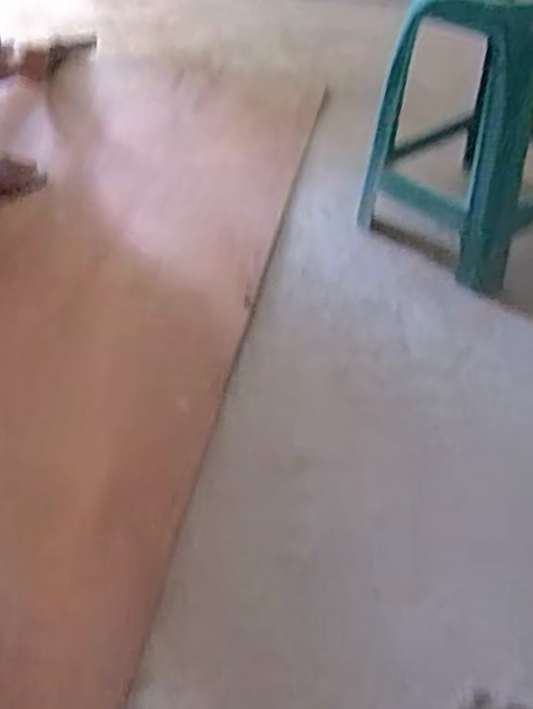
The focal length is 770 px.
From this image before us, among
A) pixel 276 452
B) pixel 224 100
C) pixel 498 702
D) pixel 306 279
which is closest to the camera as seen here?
pixel 498 702

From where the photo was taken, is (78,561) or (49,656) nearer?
(49,656)

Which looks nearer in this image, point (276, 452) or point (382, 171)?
point (276, 452)

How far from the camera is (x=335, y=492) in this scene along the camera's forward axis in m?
1.065

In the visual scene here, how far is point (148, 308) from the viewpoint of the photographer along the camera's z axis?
4.547ft

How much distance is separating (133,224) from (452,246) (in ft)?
2.221

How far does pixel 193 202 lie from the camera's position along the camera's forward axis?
174.5 centimetres

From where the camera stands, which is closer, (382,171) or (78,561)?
(78,561)

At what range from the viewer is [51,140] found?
1.885 metres

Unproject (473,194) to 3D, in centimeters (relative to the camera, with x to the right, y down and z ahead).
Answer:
(35.0, -27.6, 135.1)

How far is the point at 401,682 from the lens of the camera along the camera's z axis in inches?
33.74

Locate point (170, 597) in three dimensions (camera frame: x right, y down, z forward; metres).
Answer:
(-0.116, 0.289, 0.919)

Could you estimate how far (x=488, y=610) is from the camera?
922 millimetres

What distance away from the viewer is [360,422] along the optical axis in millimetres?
1166

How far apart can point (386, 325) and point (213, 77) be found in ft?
3.478

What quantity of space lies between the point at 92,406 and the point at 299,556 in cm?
41.0

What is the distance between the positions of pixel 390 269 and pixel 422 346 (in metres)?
0.194

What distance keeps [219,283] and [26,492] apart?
56.4cm

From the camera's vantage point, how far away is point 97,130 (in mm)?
1870

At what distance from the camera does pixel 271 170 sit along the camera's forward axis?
1.829 m

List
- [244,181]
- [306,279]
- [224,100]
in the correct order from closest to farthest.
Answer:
[306,279]
[244,181]
[224,100]

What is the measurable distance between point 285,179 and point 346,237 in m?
0.375

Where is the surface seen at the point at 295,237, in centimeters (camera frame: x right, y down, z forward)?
(5.3, -22.8, 149.9)
